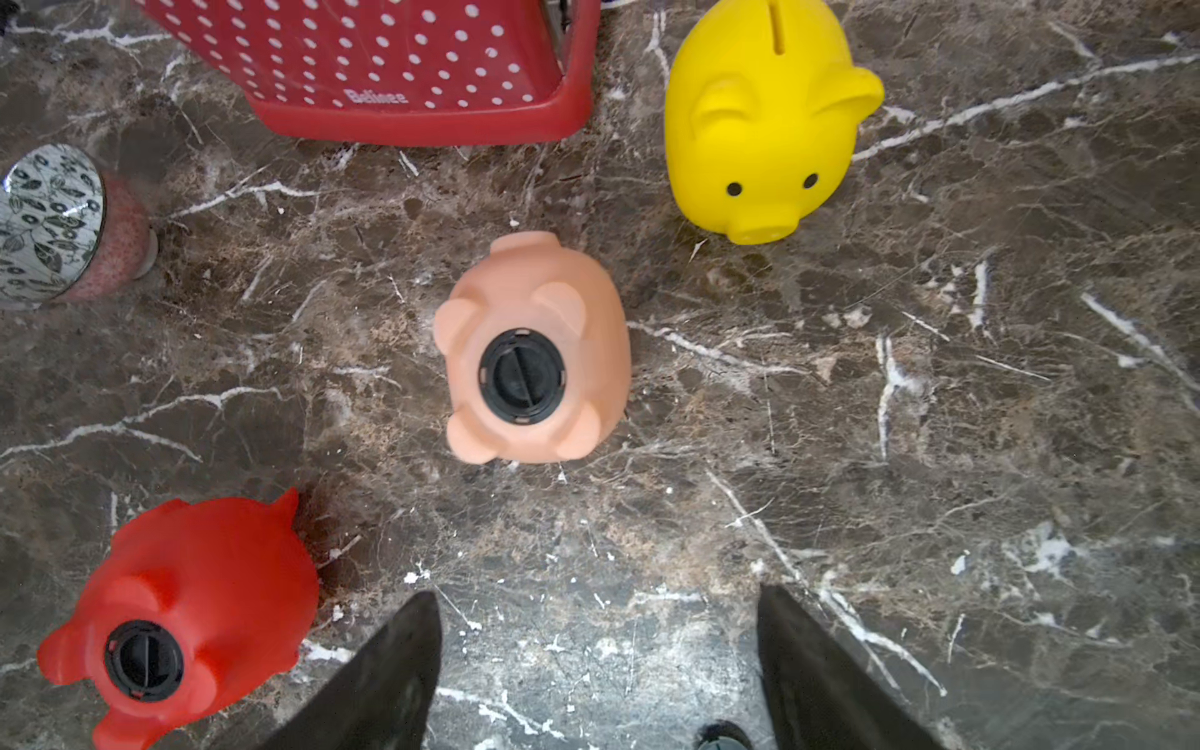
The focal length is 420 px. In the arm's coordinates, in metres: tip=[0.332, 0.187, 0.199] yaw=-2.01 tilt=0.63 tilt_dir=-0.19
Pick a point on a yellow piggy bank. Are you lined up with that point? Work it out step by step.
Yellow piggy bank: at (772, 97)
Where the gripper would land if lowered straight down: (651, 497)
Gap right in the picture ≈ 0.063 m
Gap up in the picture ≈ 0.179 m
Picture right, in the arm's axes = (cos(yaw), sin(yaw)) = (cos(-2.01), sin(-2.01)) = (-0.425, -0.905)
Picture up, in the arm's axes = (-sin(yaw), cos(yaw)) = (0.905, -0.425)
Move = gap right × picture right + gap up × picture up = 0.063 × (-0.425, -0.905) + 0.179 × (0.905, -0.425) = (0.135, -0.133) m
Target = tip + move = (0.332, 0.187) + (0.135, -0.133) = (0.467, 0.054) m
Distance to move = √(0.135² + (-0.133)²) = 0.190 m
Lined up (within 0.02 m)? 0.190 ≥ 0.02, so no
